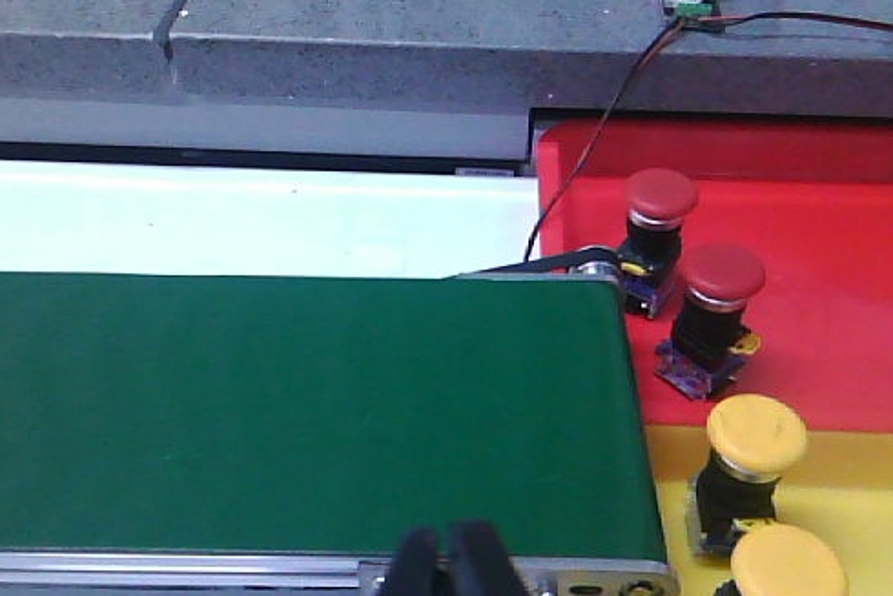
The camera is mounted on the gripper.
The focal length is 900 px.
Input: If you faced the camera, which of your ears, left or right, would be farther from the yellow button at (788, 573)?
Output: right
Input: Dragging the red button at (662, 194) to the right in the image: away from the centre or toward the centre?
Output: away from the centre
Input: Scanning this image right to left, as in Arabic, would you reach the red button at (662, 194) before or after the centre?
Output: before
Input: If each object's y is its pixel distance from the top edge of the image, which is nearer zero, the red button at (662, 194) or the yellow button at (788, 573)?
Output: the red button
